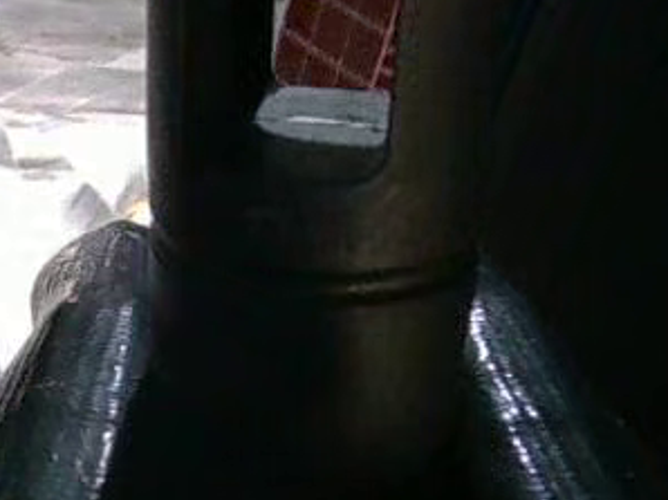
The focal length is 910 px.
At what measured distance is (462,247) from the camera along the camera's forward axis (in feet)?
0.21

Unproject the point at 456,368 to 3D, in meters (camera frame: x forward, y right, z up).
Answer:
(0.065, 0.008, -0.008)

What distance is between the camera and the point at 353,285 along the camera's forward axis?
60 millimetres

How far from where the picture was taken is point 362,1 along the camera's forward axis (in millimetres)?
809

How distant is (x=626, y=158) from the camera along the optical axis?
2.860ft

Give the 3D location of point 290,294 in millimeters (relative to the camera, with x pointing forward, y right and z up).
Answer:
(60, -3, -3)

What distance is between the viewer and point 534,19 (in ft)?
2.64

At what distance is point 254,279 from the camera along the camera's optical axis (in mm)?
61

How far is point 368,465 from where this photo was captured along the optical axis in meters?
0.06

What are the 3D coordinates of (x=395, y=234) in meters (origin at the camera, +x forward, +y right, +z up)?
(0.060, 0.004, 0.001)

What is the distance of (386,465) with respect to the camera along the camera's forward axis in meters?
0.06

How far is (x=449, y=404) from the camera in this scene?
0.214ft
